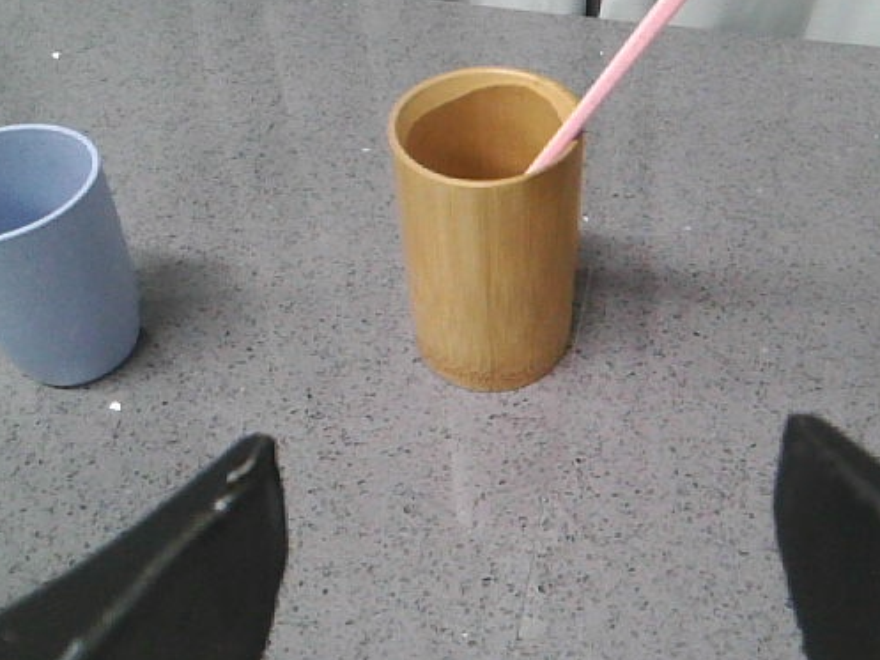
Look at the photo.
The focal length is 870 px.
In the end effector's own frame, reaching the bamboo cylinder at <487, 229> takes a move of 1.9 cm left, 3.9 cm down and 21.9 cm forward.
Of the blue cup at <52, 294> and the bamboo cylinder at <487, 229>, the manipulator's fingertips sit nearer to the bamboo cylinder.
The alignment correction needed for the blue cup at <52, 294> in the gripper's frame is 19.7 cm left and 7.2 cm down.
